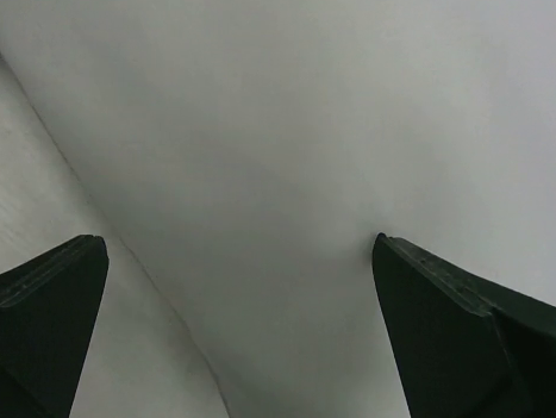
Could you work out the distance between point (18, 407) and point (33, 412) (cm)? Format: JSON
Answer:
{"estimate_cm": 0.9}
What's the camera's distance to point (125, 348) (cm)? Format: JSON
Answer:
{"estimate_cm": 29.9}
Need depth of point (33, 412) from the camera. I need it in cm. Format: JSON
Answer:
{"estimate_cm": 9.9}
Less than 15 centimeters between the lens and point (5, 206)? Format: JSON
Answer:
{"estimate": false}
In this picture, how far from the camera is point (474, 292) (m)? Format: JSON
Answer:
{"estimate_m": 0.099}
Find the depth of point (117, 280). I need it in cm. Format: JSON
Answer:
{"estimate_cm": 28.8}
